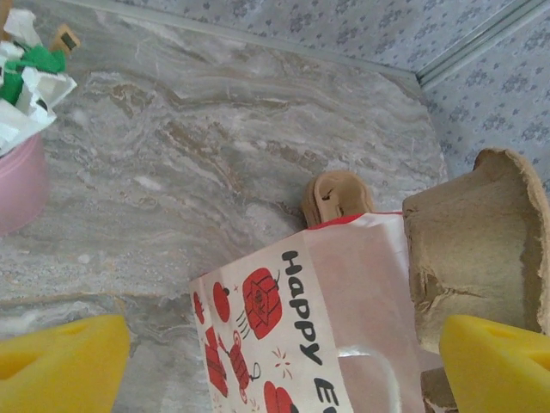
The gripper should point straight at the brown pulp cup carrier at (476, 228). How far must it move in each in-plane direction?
2.9 inches right, 0.3 inches up.
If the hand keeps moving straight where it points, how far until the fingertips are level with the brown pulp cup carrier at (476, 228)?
1.8 inches.
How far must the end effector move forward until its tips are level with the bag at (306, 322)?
3.2 inches.
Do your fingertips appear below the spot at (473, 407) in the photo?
No.
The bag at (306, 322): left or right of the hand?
Right.
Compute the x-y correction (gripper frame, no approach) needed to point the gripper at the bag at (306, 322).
0.5 inches right, 3.0 inches down.
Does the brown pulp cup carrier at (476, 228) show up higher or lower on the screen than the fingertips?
Higher.
